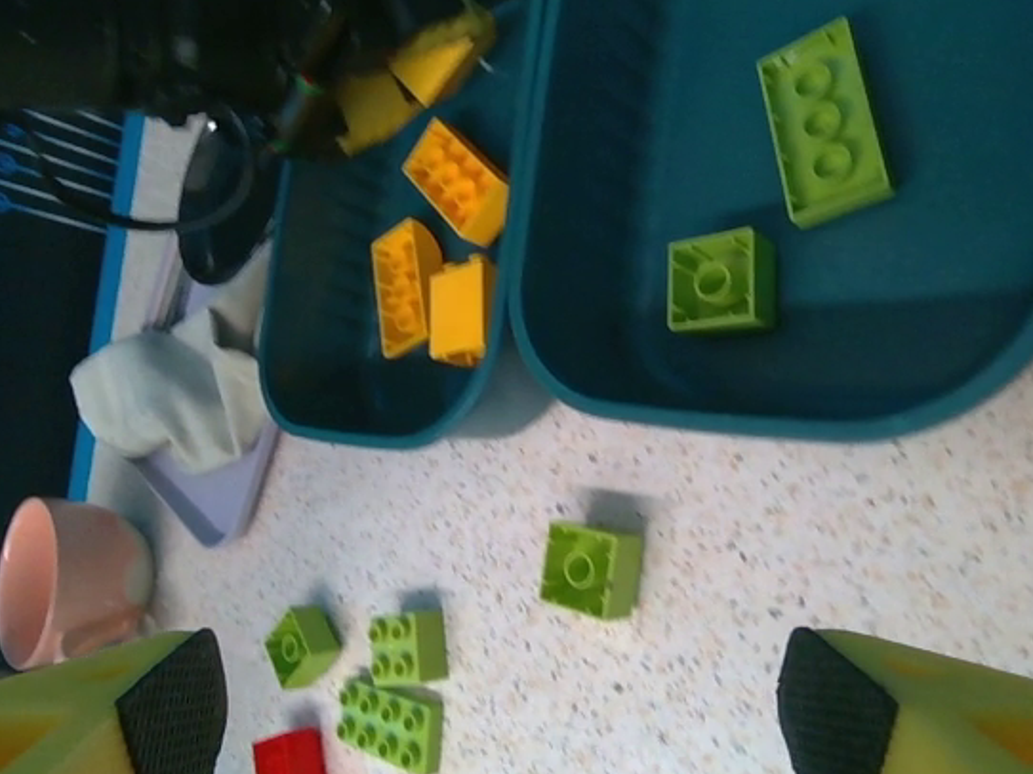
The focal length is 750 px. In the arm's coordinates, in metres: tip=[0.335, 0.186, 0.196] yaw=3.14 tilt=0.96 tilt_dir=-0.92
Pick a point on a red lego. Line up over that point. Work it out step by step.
Red lego: at (290, 773)
Going straight down, the gripper lands at: (897, 609)
Gap right in the picture ~ -0.289 m
Gap up in the picture ~ -0.084 m
Picture right, in the arm's axes = (cos(yaw), sin(yaw)) = (cos(3.14), sin(3.14)) = (-1.000, 0.002)
Picture up, in the arm's axes = (-sin(yaw), cos(yaw)) = (-0.002, -1.000)
Move = gap right * picture right + gap up * picture up = -0.289 * (-1.000, 0.002) + (-0.084) * (-0.002, -1.000) = (0.289, 0.083) m
New position = tip + move = (0.335, 0.186) + (0.289, 0.083) = (0.624, 0.269) m
Distance to move = sqrt(0.289**2 + 0.083**2) = 0.301 m
Lined up already (within 0.02 m)? 0.301 >= 0.02, so no
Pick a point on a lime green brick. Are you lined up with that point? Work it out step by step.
Lime green brick: at (303, 645)
Going straight down, the gripper lands at: (897, 609)
Gap right in the picture ~ -0.277 m
Gap up in the picture ~ -0.021 m
Picture right, in the arm's axes = (cos(yaw), sin(yaw)) = (cos(3.14), sin(3.14)) = (-1.000, 0.002)
Picture up, in the arm's axes = (-sin(yaw), cos(yaw)) = (-0.002, -1.000)
Move = gap right * picture right + gap up * picture up = -0.277 * (-1.000, 0.002) + (-0.021) * (-0.002, -1.000) = (0.277, 0.020) m
New position = tip + move = (0.335, 0.186) + (0.277, 0.020) = (0.612, 0.206) m
Distance to move = sqrt(0.277**2 + 0.020**2) = 0.278 m
Lined up (within 0.02 m)? 0.278 >= 0.02, so no
